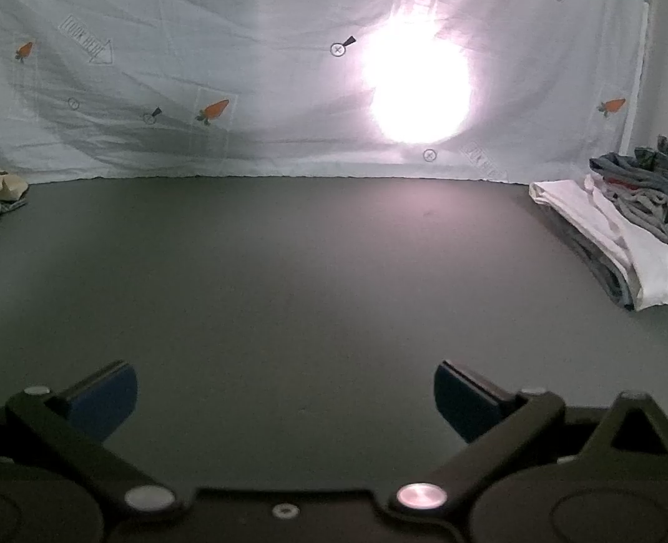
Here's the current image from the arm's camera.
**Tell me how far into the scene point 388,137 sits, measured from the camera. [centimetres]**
It's roughly 92.6 cm from the lens.

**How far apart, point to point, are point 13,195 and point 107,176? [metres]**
It's about 0.227 m.

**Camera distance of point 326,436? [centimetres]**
Roughly 43.0 cm.

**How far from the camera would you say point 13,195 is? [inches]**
That's 32.2 in.

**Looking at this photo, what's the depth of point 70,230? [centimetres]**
Maybe 74.3 cm.

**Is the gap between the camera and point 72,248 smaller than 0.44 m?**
no

